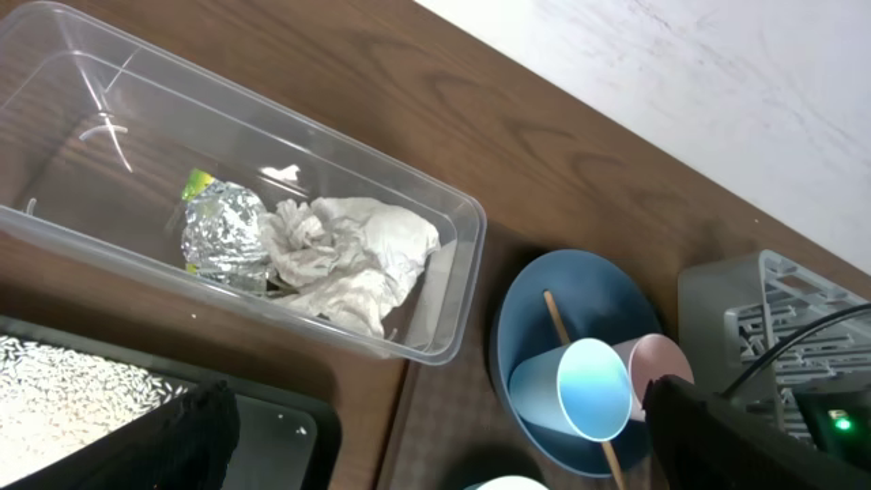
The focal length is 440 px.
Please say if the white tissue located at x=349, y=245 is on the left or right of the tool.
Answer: left
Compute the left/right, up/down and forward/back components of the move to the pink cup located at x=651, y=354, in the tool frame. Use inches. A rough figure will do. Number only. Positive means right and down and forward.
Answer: [7, 7, 9]
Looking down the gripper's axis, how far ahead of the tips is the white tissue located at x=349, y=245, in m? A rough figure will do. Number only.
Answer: 0.25
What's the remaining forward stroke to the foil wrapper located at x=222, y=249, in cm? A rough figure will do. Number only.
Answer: 22
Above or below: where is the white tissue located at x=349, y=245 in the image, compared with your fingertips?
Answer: above
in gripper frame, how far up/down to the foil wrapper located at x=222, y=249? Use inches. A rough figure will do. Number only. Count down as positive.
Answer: 3
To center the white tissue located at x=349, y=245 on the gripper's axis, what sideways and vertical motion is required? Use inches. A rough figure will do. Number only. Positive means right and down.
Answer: [-3, 3]
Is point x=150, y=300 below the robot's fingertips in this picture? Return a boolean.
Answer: false
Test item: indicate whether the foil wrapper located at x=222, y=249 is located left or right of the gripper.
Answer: left
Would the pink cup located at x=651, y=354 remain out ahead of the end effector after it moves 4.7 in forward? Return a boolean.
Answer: true
